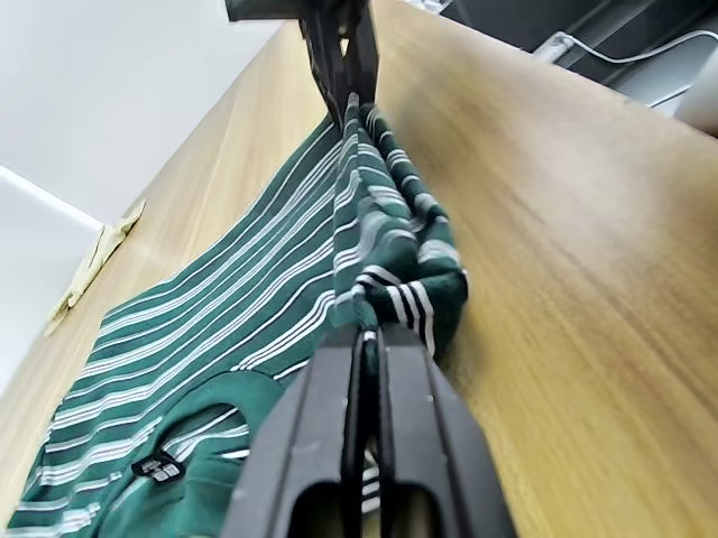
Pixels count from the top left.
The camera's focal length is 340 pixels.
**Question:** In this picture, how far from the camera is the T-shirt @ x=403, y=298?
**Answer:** Roughly 0.096 m

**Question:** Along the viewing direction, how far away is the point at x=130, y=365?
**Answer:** Roughly 0.320 m

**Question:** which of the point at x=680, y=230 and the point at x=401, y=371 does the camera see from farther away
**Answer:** The point at x=680, y=230

